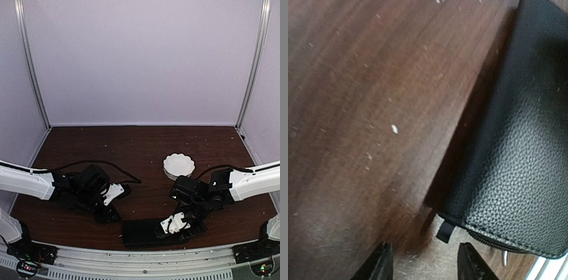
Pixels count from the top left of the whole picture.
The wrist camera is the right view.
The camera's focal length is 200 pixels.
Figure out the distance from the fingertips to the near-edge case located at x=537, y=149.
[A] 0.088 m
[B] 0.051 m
A
